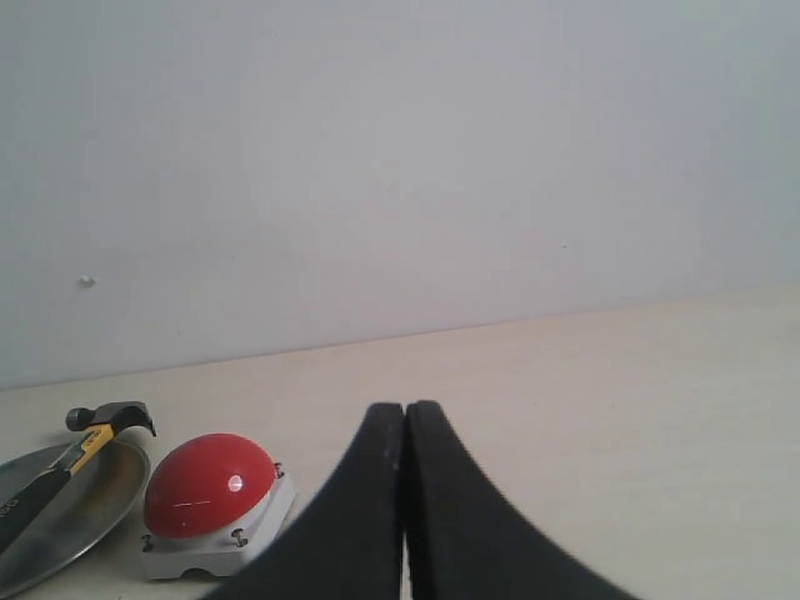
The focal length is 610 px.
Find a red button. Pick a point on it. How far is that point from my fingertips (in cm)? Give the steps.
Where the fingertips would meet: pixel (406, 450), depth ≈ 12.0 cm
Red button: pixel (206, 485), depth ≈ 42.6 cm
Forward = object depth - fingertip depth = 42.6 - 12.0 = 30.6 cm
Right of the fingertips ≈ -13.3 cm
Down from the fingertips ≈ 10.9 cm
Straight-line distance = √(forward² + right² + down²) = √(30.6² + (-13.3)² + 10.9²) = 35.1 cm
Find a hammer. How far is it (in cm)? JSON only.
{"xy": [94, 425], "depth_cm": 61.3}
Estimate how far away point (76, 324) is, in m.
0.770
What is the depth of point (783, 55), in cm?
60.6
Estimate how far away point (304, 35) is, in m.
0.623
